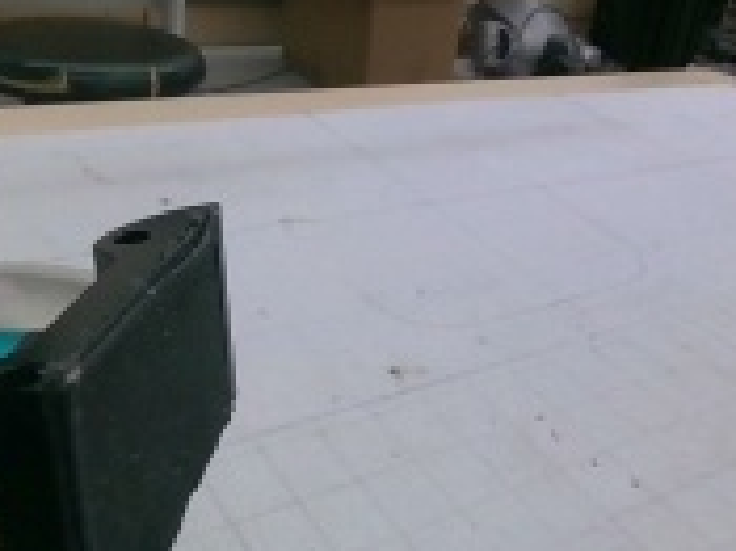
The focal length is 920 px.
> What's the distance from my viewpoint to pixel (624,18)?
approx. 317.2 cm
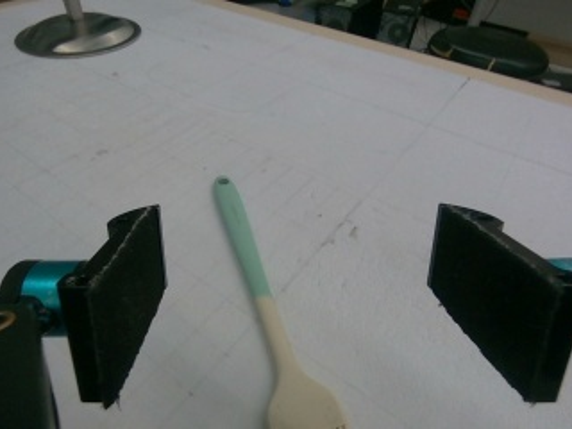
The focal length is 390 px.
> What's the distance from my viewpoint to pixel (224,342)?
approx. 18.8 cm
